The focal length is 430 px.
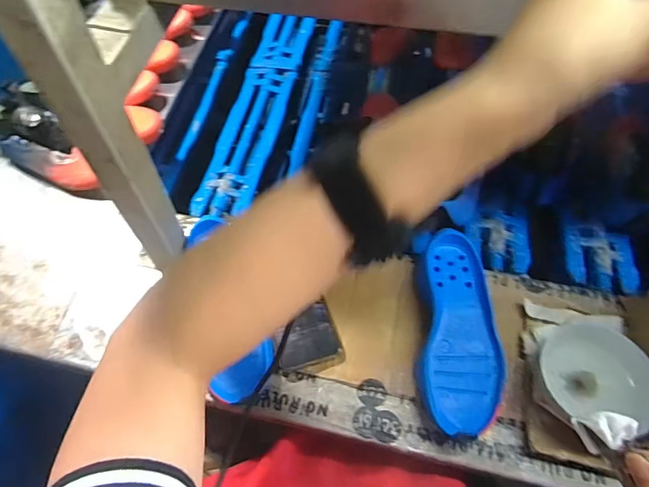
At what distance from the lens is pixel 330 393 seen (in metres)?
0.50

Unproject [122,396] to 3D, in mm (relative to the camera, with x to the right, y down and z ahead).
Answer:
(-94, 71, 194)

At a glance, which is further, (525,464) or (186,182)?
(186,182)

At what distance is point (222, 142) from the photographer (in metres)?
0.76

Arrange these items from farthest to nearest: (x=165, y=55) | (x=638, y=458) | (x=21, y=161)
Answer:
(x=165, y=55), (x=21, y=161), (x=638, y=458)

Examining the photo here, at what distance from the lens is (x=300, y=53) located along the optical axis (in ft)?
2.85

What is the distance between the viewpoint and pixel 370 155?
205 mm

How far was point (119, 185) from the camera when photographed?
1.310 feet

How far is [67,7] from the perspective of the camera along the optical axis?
0.902 ft

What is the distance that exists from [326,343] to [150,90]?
508 mm

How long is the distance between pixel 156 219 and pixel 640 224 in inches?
25.21

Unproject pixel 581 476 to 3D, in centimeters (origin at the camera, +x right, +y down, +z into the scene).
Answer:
(26.3, 24.0, 47.1)

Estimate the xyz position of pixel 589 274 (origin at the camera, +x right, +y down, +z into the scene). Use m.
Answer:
(0.362, 0.042, 0.629)

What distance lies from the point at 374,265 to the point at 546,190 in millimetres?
302

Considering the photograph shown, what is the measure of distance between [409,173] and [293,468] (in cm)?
44.9

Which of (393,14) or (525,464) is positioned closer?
(393,14)

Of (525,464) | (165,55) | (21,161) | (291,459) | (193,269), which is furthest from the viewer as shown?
(165,55)

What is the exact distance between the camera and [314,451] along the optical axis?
21.13 inches

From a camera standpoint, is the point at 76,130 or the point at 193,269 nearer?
the point at 193,269

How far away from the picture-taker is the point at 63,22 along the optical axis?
0.899 feet

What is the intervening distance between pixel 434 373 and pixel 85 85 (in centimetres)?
43.8

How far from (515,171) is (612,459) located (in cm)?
43.2

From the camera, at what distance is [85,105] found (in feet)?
1.03
